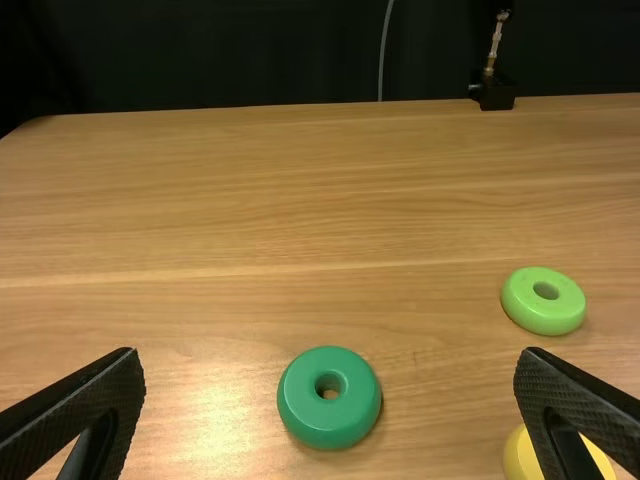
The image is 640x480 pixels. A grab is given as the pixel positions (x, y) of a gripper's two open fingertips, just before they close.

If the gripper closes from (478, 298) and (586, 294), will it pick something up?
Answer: Yes

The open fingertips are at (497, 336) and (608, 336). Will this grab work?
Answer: No

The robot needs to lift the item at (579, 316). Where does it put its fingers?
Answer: [[487, 283], [597, 333]]

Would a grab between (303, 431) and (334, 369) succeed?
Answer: No

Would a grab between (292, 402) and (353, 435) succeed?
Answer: No

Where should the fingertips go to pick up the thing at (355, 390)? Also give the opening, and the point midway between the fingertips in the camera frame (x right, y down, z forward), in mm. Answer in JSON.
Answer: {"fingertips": [[260, 404], [396, 401]], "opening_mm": 78, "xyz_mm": [3, 94, 222]}

